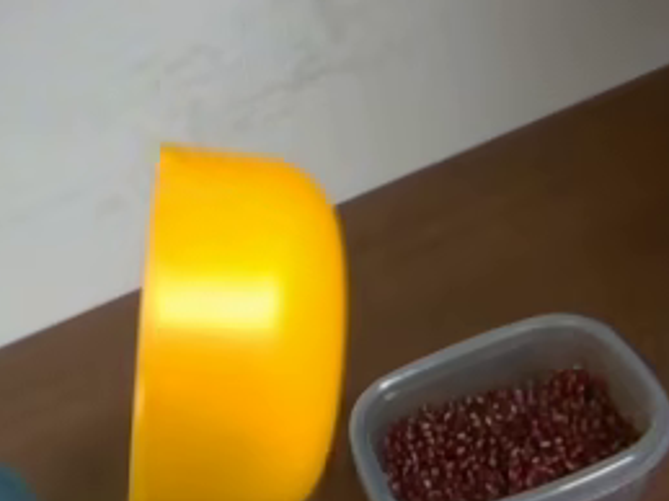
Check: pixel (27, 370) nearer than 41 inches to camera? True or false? True.
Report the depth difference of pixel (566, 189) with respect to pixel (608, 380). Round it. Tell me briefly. Approximately 8 inches.
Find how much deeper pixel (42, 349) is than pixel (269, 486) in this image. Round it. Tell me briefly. 26 inches behind.
